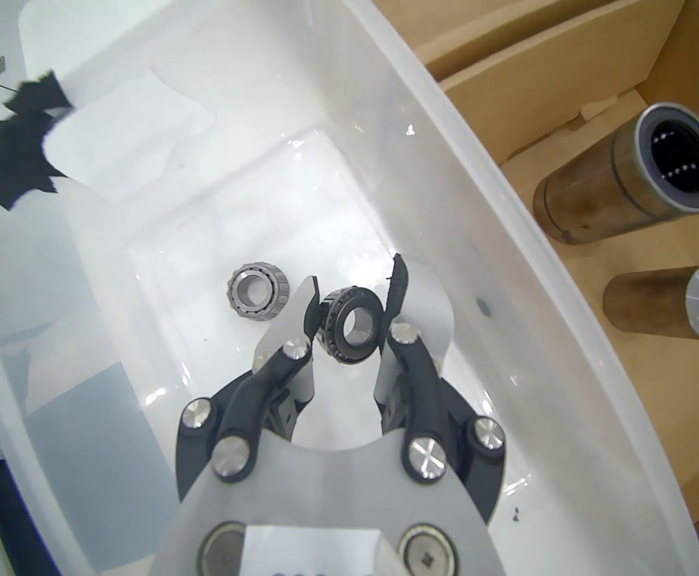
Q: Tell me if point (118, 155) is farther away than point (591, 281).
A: No
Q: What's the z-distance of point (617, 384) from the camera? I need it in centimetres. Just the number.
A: 6.6
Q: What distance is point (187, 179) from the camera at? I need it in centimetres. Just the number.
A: 16.9
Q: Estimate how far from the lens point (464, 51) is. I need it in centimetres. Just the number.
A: 11.0
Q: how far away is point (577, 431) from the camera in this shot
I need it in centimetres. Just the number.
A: 8.9
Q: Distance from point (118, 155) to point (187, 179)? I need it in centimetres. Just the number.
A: 4.4
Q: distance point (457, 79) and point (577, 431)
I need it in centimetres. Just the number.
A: 14.8
